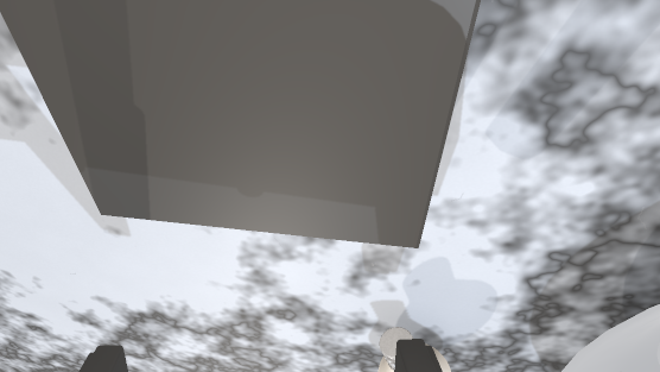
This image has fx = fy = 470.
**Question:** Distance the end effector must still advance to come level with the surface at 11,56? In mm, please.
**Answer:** The surface at 11,56 is 19 mm ahead.

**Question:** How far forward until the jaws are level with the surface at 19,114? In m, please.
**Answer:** 0.027 m.

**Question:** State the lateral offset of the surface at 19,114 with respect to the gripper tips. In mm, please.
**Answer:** That's 67 mm to the left.

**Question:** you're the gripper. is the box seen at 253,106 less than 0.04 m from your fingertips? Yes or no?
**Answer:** No

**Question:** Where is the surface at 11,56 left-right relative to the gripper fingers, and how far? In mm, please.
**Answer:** For the surface at 11,56: 61 mm to the left.

